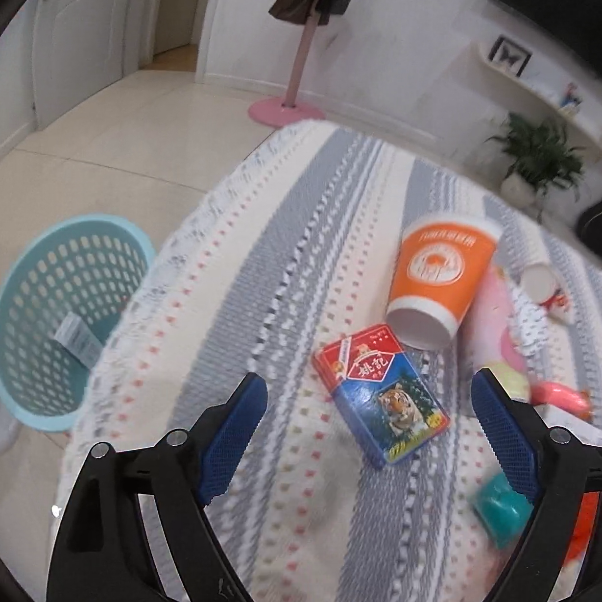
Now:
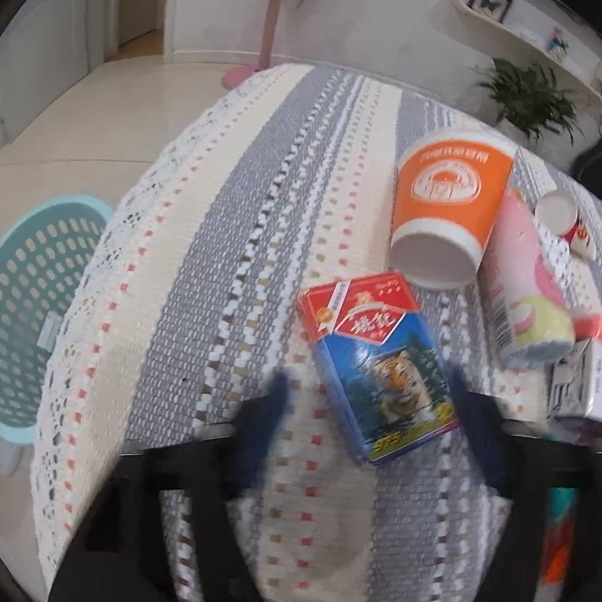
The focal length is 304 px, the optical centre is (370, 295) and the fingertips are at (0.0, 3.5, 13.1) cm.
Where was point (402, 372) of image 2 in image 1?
[399, 398]
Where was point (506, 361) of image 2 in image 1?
[471, 411]
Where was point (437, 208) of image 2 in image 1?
[425, 288]
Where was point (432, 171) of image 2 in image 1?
[427, 252]
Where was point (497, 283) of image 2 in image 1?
[471, 347]
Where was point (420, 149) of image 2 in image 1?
[420, 228]
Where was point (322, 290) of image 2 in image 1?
[333, 347]
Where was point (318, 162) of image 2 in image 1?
[334, 230]
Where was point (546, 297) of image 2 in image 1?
[508, 364]
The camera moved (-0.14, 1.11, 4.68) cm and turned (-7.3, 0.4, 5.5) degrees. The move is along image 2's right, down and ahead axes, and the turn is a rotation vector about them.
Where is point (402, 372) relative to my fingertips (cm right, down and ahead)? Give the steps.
Match in image 1: (399, 398)
Lens distortion: too large to triangulate
Estimated depth ≈ 13.0 cm
Right of the camera = (x - centre x) · depth / focal length = (402 - 370) · 13.0 / 304 = 1.4 cm
Down from the camera = (y - centre y) · depth / focal length = (372 - 295) · 13.0 / 304 = 3.3 cm
From the fingertips = (right, down, depth) - fingertips = (1.4, 3.3, 13.0) - (0.0, 3.5, 13.1) = (1.4, -0.2, -0.1) cm
Between the fingers? yes
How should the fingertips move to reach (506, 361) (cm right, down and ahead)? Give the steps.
Match in image 1: (471, 411)
Lens distortion: noticeable, but triangulation still works here
Without the rotation = (471, 411) rotated by (7.3, -0.4, -5.5) degrees = (473, 359)
Shift in x = 473 - 506 = -33 px
Pixels from centre = 473 - 370 = 103 px
Depth = (focal length · move right - pixels from centre · move ahead) / shift = (304 · (-0.14) - 103 · 4.68) / (-33) = (-42.56 - 482.04) / (-33) = -524.6 / (-33) = 15.9 cm
Right of the camera ≈ 7.8 cm
Down from the camera ≈ 3.8 cm
From the fingertips = (right, down, depth) - fingertips = (7.8, 3.8, 15.9) - (0.0, 3.5, 13.1) = (7.8, 0.3, 2.8) cm
Between the fingers? no
